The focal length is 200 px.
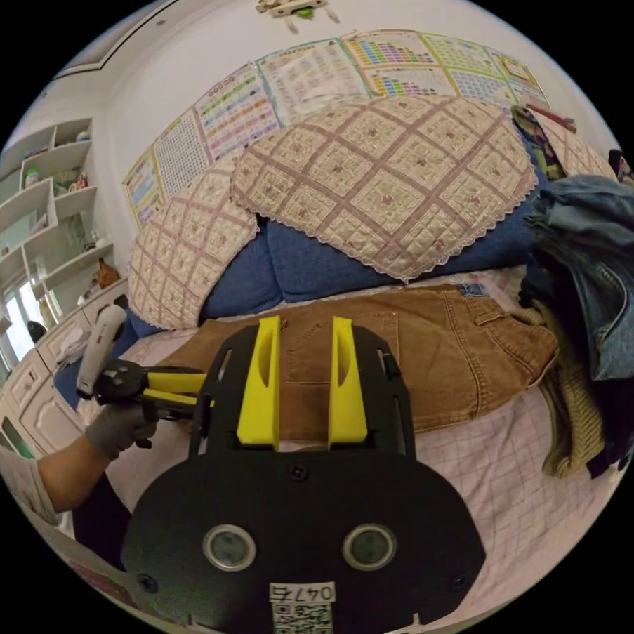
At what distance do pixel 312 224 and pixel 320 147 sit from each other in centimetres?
23.6

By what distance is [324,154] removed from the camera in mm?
430

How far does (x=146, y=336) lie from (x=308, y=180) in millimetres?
1171

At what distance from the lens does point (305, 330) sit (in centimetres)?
42.7

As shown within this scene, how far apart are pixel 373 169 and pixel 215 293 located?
0.602 m

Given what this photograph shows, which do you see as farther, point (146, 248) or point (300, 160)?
point (146, 248)

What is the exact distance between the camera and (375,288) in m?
0.499

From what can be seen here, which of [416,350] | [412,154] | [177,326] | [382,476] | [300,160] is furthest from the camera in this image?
[177,326]

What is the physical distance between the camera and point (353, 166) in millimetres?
415

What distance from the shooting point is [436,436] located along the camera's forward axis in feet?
0.538

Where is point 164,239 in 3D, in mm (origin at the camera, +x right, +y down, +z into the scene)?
(-652, -340, 659)

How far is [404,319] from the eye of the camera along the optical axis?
345 mm

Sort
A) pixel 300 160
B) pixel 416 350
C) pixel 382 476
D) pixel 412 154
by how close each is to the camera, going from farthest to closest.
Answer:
pixel 300 160, pixel 412 154, pixel 416 350, pixel 382 476

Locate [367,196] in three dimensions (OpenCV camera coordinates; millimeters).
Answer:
(123, -289, 417)

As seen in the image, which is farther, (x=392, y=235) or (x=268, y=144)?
(x=268, y=144)

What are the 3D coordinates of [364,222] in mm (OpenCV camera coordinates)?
(112, -220, 429)

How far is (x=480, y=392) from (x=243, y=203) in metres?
0.731

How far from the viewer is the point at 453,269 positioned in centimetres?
41.6

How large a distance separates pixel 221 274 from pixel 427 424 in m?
0.658

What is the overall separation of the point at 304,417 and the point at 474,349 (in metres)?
0.260

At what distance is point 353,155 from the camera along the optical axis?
1.342ft

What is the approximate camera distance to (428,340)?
0.935 ft

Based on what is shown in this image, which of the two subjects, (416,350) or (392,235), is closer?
(416,350)
